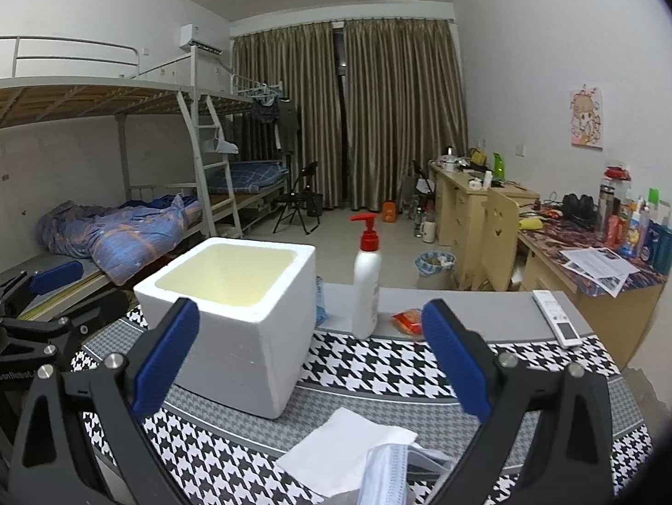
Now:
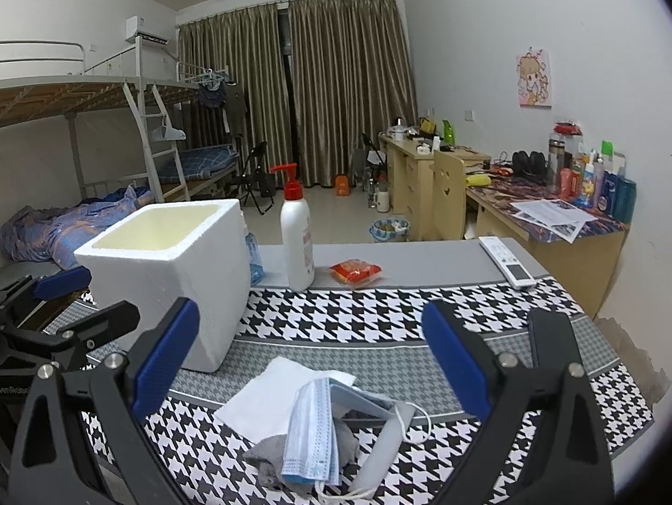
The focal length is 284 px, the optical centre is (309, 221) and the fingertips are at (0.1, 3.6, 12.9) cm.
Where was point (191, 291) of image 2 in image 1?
[269, 349]
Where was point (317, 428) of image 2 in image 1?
[390, 488]
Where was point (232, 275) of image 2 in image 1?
[302, 325]
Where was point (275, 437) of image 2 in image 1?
[345, 493]
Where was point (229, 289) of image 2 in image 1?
[299, 339]
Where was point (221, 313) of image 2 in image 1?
[288, 363]
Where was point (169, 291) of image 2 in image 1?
[247, 349]
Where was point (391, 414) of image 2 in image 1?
[445, 470]
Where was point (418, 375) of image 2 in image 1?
[470, 433]
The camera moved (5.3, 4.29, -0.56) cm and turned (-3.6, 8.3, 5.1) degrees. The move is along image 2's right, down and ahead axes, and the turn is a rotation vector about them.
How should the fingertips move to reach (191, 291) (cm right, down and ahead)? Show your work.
In image 1: (269, 349)
Lens distortion: too large to triangulate
Depth ≈ 25.4 cm
Right of the camera ≈ -11.6 cm
Down from the camera ≈ 6.9 cm
Offset = (right, down, depth) - fingertips = (-11.6, 6.9, 25.4) - (0.1, 3.6, 12.9) = (-11.7, 3.3, 12.5) cm
If I closed now, would that point be between the fingertips? no
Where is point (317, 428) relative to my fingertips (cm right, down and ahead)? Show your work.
In image 1: (390, 488)
Lens distortion: too large to triangulate
Depth ≈ 16.3 cm
Right of the camera ≈ 0.6 cm
Down from the camera ≈ 14.9 cm
Offset = (right, down, depth) - fingertips = (0.6, 14.9, 16.3) - (0.1, 3.6, 12.9) = (0.5, 11.3, 3.4) cm
If I closed now, would that point be between the fingertips? no
